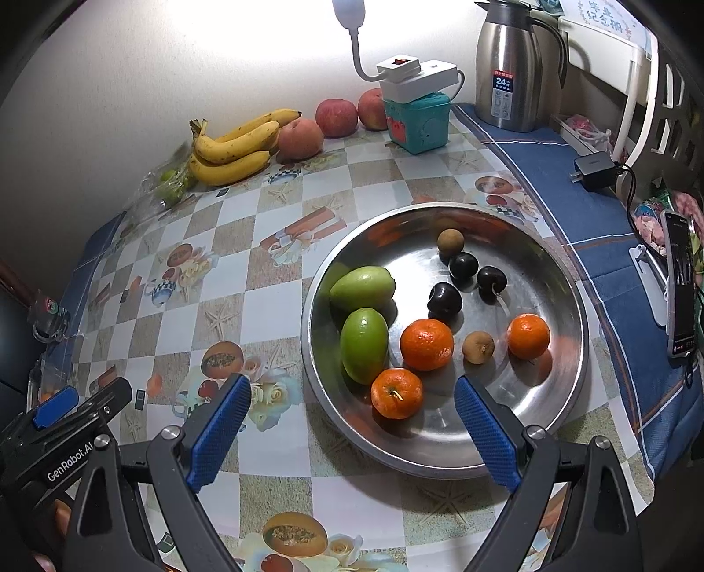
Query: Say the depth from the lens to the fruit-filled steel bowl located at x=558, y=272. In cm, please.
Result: Approx. 18 centimetres.
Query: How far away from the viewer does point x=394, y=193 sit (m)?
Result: Approx. 0.30 metres.
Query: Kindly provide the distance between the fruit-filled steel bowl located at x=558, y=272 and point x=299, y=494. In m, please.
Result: Approx. 0.28 metres.
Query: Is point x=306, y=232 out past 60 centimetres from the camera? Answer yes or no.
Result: No.
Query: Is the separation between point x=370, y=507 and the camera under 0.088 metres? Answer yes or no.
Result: No.
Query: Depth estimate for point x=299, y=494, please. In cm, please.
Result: Approx. 17 centimetres.
